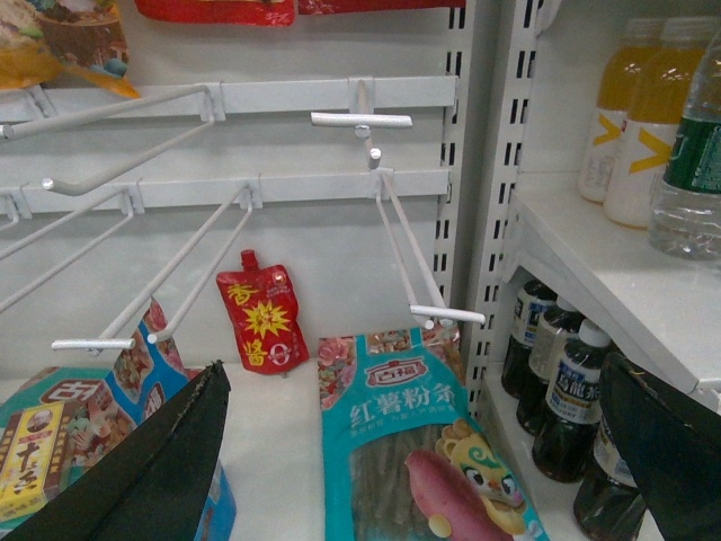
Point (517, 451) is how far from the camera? ~57.8 centimeters.
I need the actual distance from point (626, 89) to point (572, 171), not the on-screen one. ~12.4 centimeters.
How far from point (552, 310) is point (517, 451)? ~19.0 centimeters.
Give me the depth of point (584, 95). ~50.5 centimeters.
